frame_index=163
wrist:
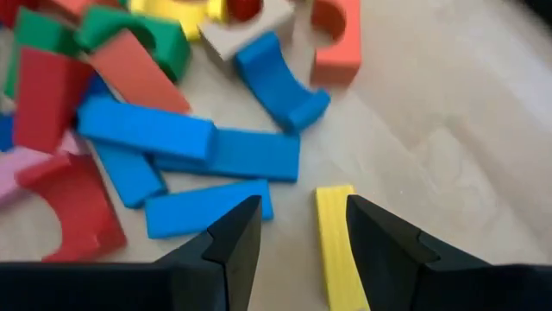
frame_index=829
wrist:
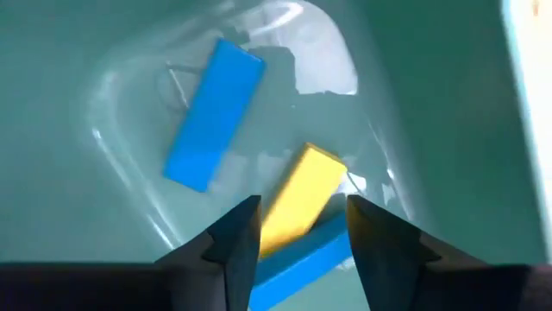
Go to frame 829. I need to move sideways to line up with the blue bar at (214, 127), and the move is 0.042 m left.
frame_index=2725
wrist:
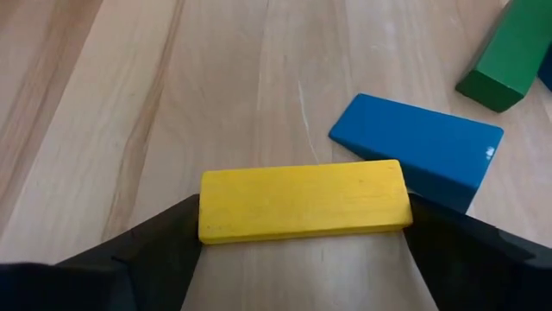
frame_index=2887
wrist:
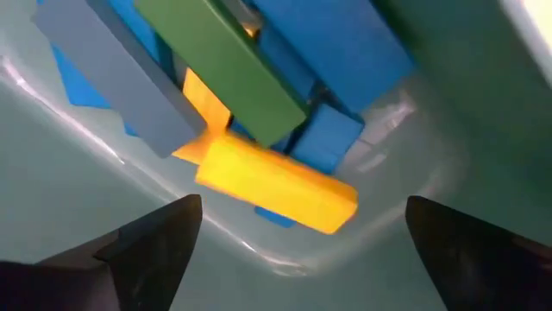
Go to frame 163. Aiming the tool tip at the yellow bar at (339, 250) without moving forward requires 0.026 m right and 0.054 m down.
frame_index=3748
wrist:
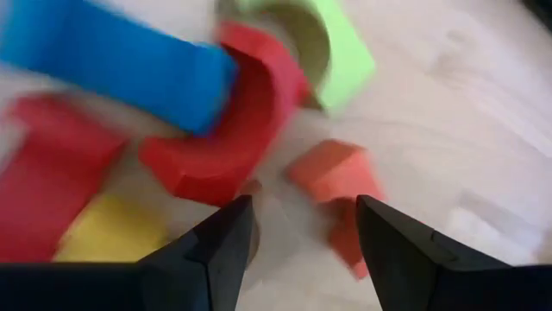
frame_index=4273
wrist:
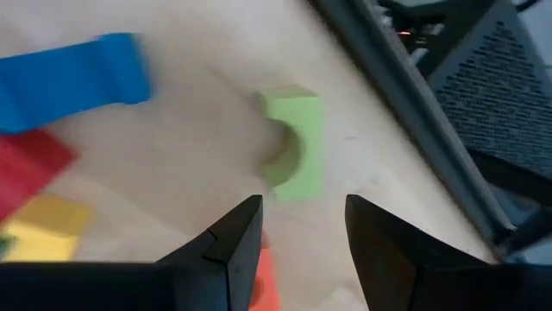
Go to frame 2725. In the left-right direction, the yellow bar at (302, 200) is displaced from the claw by 0.002 m left.
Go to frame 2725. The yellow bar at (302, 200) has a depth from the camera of 0.097 m.
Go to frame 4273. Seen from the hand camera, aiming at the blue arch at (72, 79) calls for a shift up.
